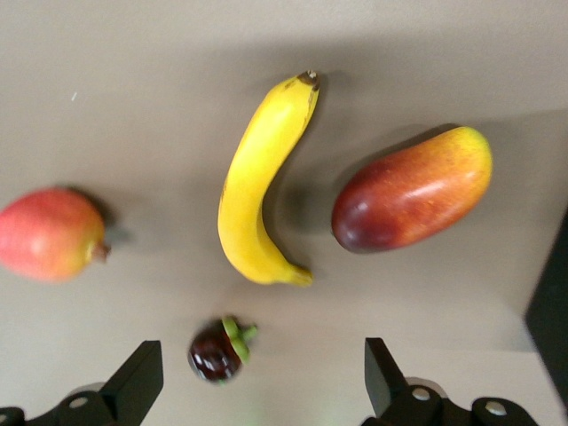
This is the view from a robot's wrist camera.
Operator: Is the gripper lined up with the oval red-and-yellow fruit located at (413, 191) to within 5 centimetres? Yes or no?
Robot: no
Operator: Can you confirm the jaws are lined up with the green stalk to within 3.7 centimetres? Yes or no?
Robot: no
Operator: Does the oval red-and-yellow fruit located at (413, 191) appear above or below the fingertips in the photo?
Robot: above
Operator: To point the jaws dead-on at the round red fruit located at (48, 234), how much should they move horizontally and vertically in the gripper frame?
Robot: 18 centimetres left and 4 centimetres up
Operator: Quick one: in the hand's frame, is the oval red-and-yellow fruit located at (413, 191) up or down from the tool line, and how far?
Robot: 7 centimetres up
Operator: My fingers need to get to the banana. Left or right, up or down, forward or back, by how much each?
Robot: 1 centimetre left, 8 centimetres up and 9 centimetres forward
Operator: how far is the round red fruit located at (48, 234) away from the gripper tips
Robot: 21 centimetres
